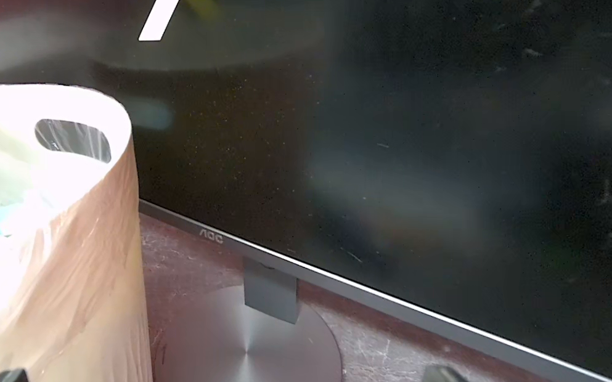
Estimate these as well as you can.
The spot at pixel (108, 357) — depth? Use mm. 217 mm
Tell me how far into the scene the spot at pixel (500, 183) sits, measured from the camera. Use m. 0.247 m
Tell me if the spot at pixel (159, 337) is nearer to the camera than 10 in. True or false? false
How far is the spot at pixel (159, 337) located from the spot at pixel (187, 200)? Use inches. 8.4 in
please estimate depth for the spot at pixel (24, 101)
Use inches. 11.8 in
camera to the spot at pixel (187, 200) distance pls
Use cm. 34.2 cm
